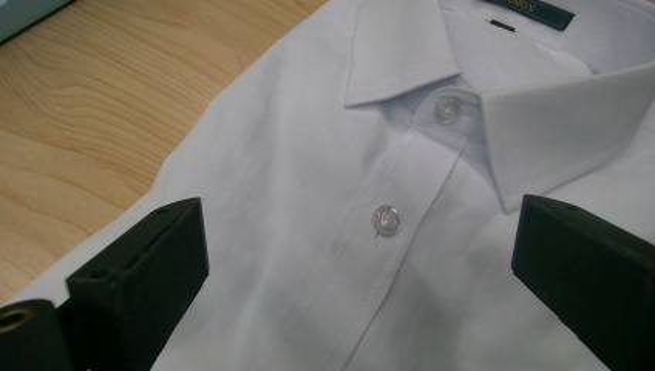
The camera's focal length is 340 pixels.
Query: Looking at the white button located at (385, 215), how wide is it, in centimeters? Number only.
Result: 1.0
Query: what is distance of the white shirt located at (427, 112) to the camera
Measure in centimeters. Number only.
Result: 14.7
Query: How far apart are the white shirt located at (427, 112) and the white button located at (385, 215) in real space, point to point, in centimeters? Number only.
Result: 5.4
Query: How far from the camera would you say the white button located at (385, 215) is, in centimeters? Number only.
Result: 12.5
